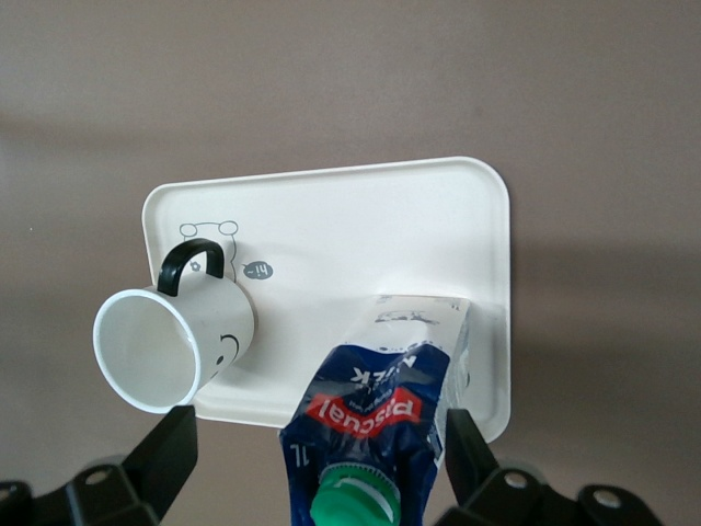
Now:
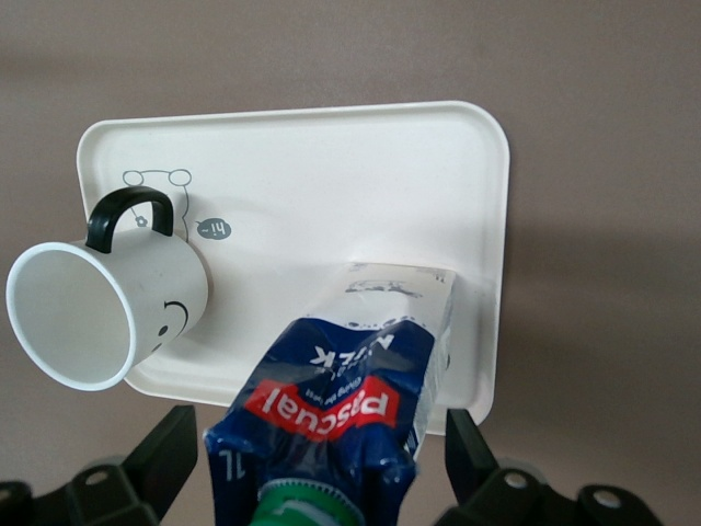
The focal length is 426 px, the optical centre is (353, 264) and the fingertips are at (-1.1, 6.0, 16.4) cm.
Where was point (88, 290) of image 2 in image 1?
[155, 327]
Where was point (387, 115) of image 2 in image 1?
[402, 170]
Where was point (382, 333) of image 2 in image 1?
[407, 355]
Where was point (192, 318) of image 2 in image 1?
[241, 348]
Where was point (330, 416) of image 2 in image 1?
[369, 420]
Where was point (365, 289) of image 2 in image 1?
[391, 319]
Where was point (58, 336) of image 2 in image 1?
[132, 368]
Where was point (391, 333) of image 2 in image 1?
[414, 355]
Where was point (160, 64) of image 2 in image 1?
[210, 135]
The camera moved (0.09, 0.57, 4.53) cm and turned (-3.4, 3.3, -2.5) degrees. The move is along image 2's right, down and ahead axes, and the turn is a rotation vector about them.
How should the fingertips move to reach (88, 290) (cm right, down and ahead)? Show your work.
Match in image 1: (155, 327)
Lens distortion: small
Corrected for the turn = (155, 327) rotated by (3.4, -3.3, 2.5) degrees = (124, 293)
Shift in x = 124 − 88 = 36 px
Pixels from centre = 124 − 353 = -229 px
Depth = (focal length × move right − pixels from centre × move ahead) ÷ shift = (426 × 0.09 − (-229) × 4.53) ÷ 36 = (38.34 − (-1037.37)) ÷ 36 = 1075.71 ÷ 36 = 29.9 cm
Right of the camera ≈ -18.8 cm
Down from the camera ≈ 1.9 cm
From the fingertips = (right, down, depth) − fingertips = (-18.8, 1.9, 29.9) − (-1.1, 6.0, 16.4) = (-17.7, -4.1, 13.5) cm
Between the fingers? no
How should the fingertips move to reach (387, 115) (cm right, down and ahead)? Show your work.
Match in image 1: (402, 170)
Lens distortion: small
Corrected for the turn = (402, 170) rotated by (3.4, -3.3, 2.5) degrees = (382, 145)
Shift in y = 145 − 115 = 30 px
Pixels from centre = 145 − 264 = -119 px
Depth = (focal length × move down − pixels from centre × move ahead) ÷ shift = (426 × 0.57 − (-119) × 4.53) ÷ 30 = (242.82 − (-539.07)) ÷ 30 = 781.89 ÷ 30 = 26.1 cm
Right of the camera = (x − centre x) × depth ÷ focal length = (387 − 353) × 26.1 ÷ 426 = 2.1 cm
Down from the camera = (y − centre y) × depth ÷ focal length = (115 − 264) × 26.1 ÷ 426 = -9.1 cm
From the fingertips = (right, down, depth) − fingertips = (2.1, -9.1, 26.1) − (-1.1, 6.0, 16.4) = (3.2, -15.1, 9.7) cm
Between the fingers? no
